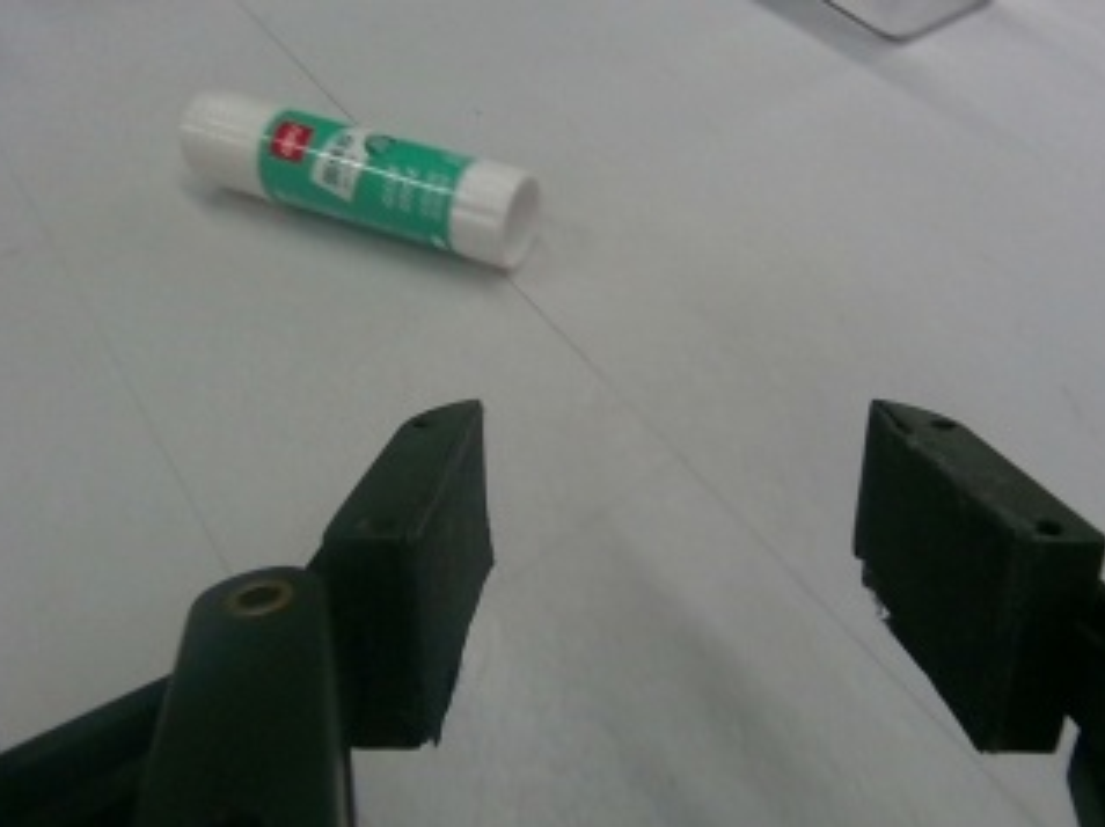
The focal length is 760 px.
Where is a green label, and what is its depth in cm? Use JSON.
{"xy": [345, 172], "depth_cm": 19.1}
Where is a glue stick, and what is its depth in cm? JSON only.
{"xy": [436, 199], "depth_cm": 18.6}
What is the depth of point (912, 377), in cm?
18.5
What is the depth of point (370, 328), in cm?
19.1
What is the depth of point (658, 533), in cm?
16.2
